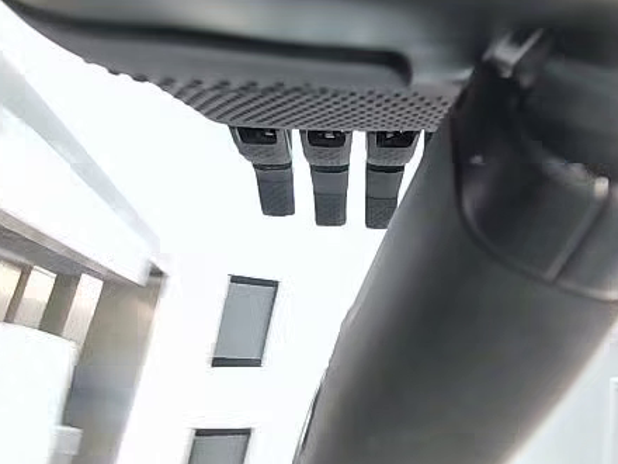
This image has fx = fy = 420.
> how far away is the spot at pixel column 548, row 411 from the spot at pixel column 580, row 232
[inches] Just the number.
1.3
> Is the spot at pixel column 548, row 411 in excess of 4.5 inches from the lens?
No.
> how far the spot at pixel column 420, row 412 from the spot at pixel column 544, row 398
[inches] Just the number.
0.7
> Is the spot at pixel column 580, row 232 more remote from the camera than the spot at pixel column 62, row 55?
No.
